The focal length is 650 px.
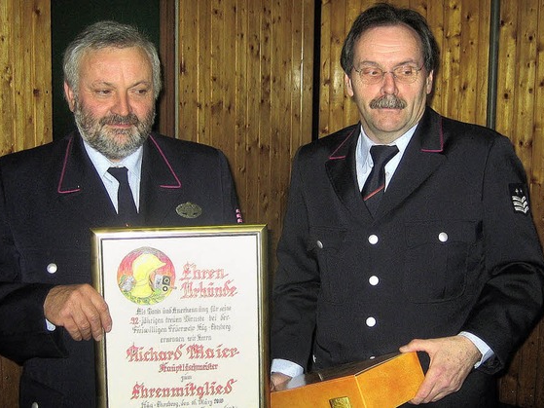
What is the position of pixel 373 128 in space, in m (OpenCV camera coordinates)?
(0.29, -0.22, 1.88)

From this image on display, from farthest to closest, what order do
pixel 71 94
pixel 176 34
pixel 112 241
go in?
pixel 176 34
pixel 71 94
pixel 112 241

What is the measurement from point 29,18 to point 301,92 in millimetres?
2498

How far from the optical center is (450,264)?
1794 millimetres

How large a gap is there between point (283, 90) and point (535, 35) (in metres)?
1.90

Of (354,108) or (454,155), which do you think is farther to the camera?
(354,108)

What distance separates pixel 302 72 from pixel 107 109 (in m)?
3.76

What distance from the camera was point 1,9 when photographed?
3144 millimetres

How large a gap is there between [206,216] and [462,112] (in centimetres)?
304

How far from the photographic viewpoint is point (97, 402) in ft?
4.66

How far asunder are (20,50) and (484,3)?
2880 mm

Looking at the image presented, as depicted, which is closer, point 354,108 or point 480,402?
point 480,402

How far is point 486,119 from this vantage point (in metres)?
4.33

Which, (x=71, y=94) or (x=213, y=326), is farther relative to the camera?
(x=71, y=94)

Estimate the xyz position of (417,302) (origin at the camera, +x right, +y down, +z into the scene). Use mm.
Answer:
(396, 267, 1787)

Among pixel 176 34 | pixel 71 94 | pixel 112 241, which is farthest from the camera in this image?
pixel 176 34

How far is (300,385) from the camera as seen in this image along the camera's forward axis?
1.52 m

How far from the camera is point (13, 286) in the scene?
62.0 inches

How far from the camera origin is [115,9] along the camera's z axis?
12.3ft

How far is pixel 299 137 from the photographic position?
5353 mm

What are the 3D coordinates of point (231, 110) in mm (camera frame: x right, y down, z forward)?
(-295, -674, 4718)

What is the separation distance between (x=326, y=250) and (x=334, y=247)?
3 cm

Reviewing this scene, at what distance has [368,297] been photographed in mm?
1835
